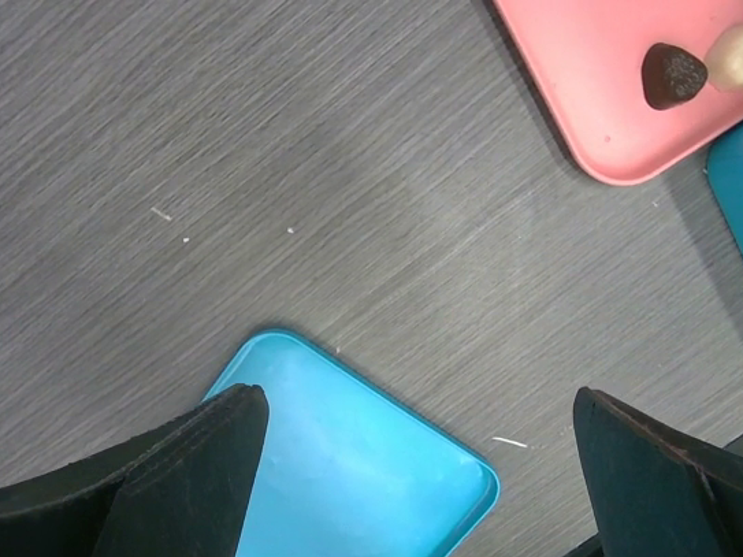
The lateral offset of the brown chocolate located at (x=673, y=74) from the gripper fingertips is 13.1 cm to the right.
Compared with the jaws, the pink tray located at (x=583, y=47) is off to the right.
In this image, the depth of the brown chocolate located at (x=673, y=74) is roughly 27.6 cm.
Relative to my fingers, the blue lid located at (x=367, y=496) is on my left.
